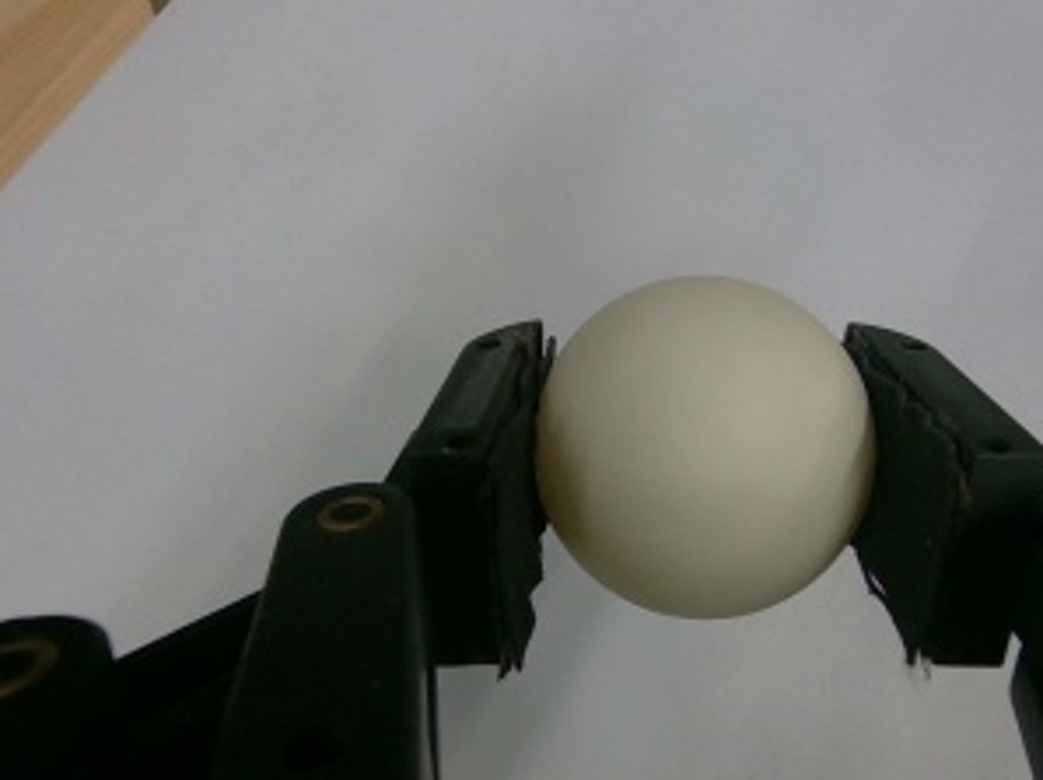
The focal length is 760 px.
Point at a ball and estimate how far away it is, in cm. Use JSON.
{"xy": [701, 421], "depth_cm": 8.1}
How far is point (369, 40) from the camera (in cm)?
26.5
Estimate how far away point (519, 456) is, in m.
0.087
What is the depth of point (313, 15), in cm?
26.8
